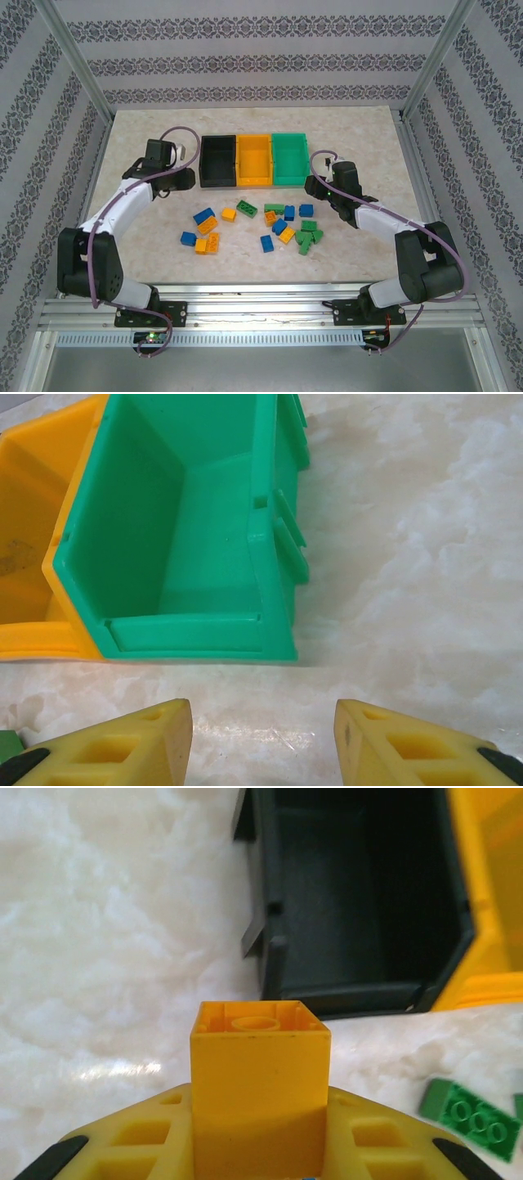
Q: In this wrist-cam shot, is the green brick at pixel x=472, y=1115 on the left or the right side of the fingers?
Options: left | right
A: right
Q: Advance the TCP 0.17 meters along its approach direction: would it remain short of the green brick at pixel x=472, y=1115?
Options: No | Yes
A: No
Q: What planar move lines the claw up with the yellow-orange brick at pixel x=260, y=1082, no forward motion?
Options: right by 0.000 meters / up by 0.021 meters | right by 0.000 meters / down by 0.021 meters
A: right by 0.000 meters / up by 0.021 meters
